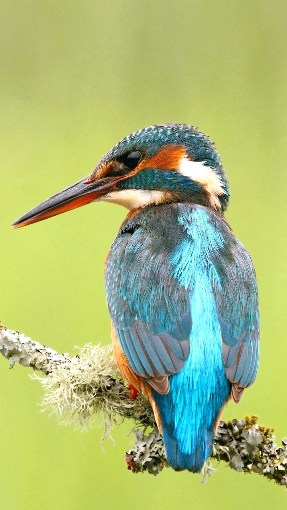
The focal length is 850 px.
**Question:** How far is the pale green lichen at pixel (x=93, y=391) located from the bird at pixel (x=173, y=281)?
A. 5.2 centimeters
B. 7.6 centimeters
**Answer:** A.

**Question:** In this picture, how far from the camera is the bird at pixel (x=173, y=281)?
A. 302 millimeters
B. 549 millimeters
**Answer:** A.

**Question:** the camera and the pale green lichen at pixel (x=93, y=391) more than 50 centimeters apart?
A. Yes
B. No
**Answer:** B.

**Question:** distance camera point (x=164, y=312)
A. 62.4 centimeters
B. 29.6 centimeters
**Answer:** B.

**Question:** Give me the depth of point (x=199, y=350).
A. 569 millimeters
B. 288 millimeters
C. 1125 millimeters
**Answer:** B.

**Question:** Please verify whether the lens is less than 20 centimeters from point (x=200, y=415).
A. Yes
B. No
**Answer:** B.

